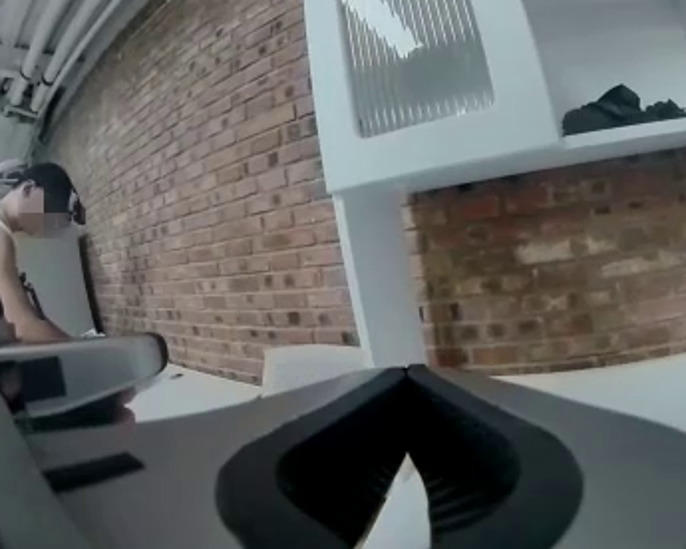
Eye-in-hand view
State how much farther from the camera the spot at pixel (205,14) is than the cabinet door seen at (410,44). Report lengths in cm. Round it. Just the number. 59
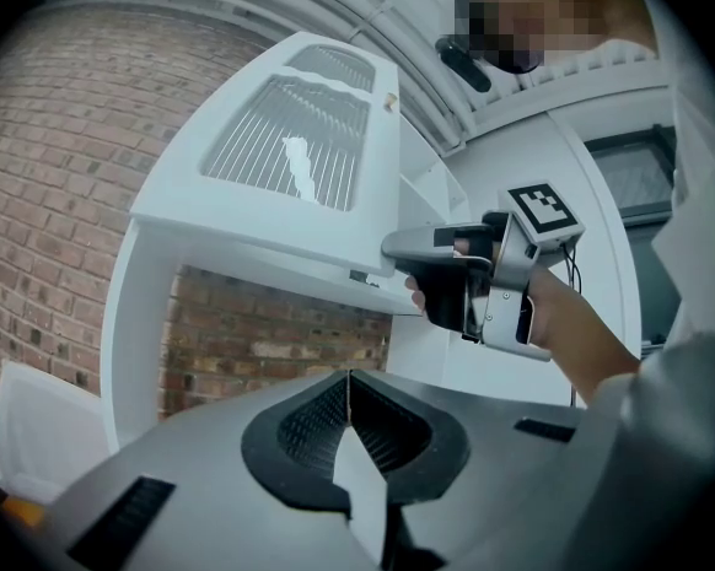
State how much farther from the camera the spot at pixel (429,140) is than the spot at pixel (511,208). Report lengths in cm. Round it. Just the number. 99
